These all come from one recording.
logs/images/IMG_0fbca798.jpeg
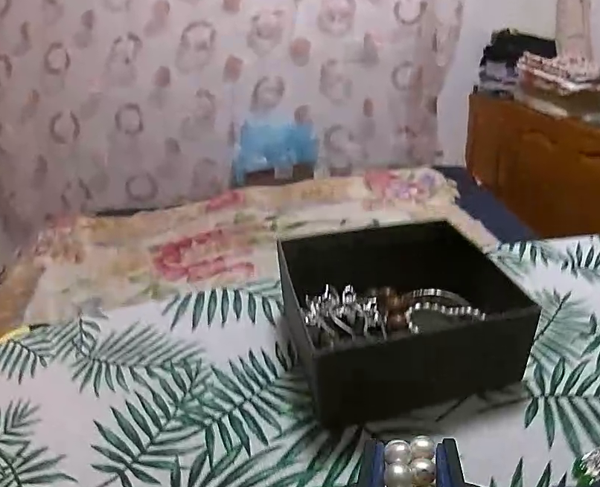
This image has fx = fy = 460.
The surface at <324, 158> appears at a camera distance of 2.16 metres.
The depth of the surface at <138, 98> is 1.89 metres.
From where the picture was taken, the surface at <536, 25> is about 1.97 metres away.
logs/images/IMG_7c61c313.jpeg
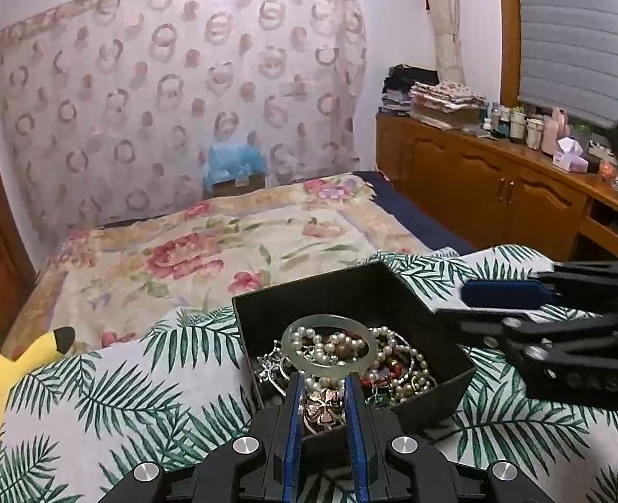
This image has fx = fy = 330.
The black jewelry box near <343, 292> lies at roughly 0.26 metres from the camera.
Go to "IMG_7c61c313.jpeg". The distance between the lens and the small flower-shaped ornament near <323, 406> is 0.19 metres.
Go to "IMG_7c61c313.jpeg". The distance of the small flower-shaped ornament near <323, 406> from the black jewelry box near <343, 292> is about 0.10 metres.
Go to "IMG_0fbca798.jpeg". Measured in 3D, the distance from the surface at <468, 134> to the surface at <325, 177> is 0.78 metres.
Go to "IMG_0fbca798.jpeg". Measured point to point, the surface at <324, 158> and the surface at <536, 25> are 1.31 metres apart.
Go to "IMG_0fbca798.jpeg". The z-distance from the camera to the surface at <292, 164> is 2.01 metres.
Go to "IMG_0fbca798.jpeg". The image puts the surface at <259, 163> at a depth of 2.02 metres.
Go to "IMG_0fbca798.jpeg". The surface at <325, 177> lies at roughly 2.19 metres from the camera.
